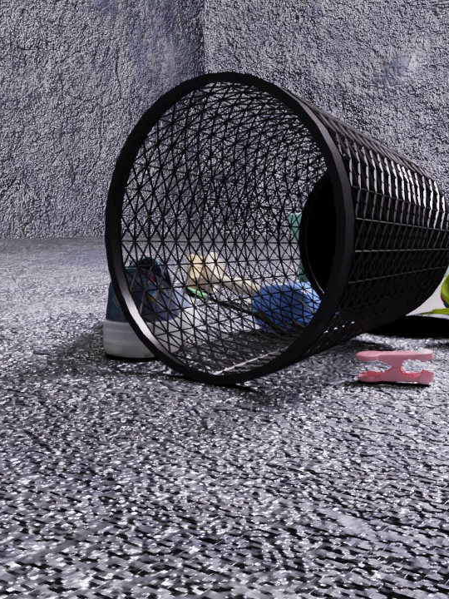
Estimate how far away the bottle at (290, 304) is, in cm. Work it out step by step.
Opposite edges: (252, 306), (319, 306)
Real size ≈ 7.2 cm
Apparent size = 319 − 252 = 67 px
Focal length ≈ 760 px
Distance from the camera = focal length × real size ÷ apparent size = 760 × 7.2 ÷ 67 = 81.7 cm
